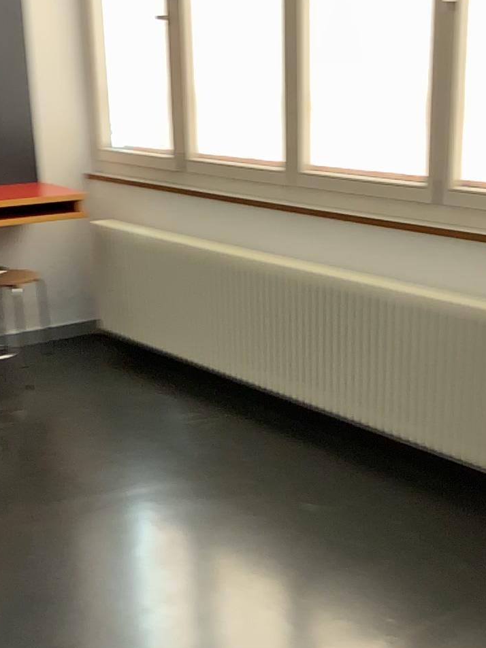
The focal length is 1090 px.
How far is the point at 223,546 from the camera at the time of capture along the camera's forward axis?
3556 mm

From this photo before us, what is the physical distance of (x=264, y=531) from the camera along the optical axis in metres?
3.67

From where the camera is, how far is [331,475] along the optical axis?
4172 millimetres

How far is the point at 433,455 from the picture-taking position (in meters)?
4.18

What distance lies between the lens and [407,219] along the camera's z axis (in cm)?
433

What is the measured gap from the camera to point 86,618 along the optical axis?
310 cm

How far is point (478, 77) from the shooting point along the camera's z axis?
13.2 ft

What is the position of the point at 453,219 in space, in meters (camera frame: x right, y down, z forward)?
(0.79, -0.38, 4.11)

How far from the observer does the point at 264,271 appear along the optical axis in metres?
4.84

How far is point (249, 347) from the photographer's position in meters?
5.01

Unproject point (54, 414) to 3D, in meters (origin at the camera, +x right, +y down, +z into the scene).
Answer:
(-0.86, 0.41, 4.97)
